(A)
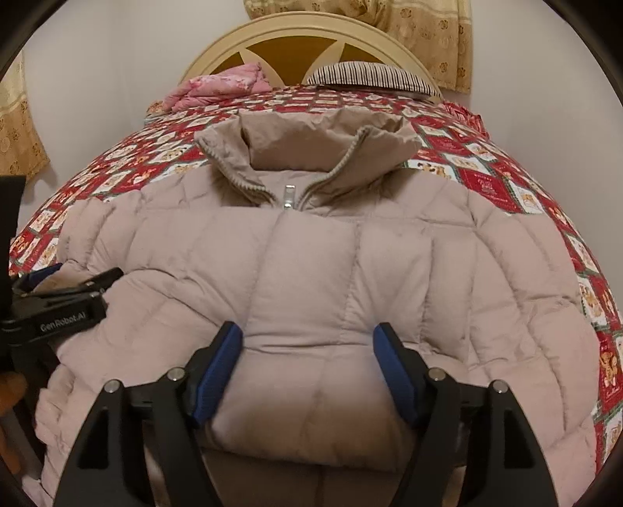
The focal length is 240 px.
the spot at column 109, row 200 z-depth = 27.6 cm
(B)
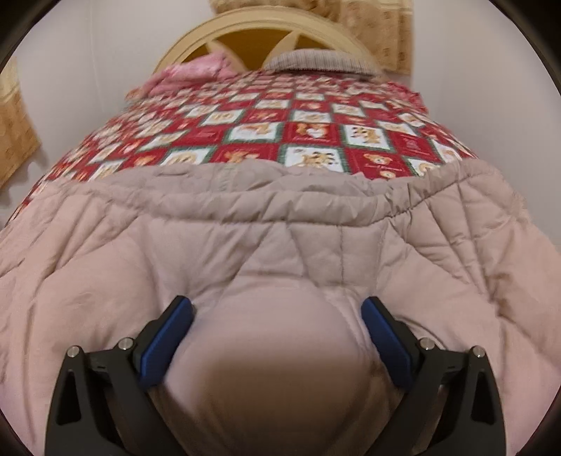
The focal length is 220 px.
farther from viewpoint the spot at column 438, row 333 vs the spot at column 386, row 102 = the spot at column 386, row 102
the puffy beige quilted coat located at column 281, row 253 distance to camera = 12.3 cm
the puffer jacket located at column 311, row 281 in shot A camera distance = 11.4 cm
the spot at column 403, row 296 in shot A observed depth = 11.3 cm
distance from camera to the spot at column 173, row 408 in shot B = 6.2 cm
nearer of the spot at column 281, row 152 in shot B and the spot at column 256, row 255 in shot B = the spot at column 256, row 255 in shot B
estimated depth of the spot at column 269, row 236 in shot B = 13.0 cm
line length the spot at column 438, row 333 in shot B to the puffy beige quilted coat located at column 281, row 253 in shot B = 10.0 cm
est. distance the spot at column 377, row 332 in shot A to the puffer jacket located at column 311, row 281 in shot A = 3.9 cm
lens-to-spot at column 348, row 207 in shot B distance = 13.5 cm
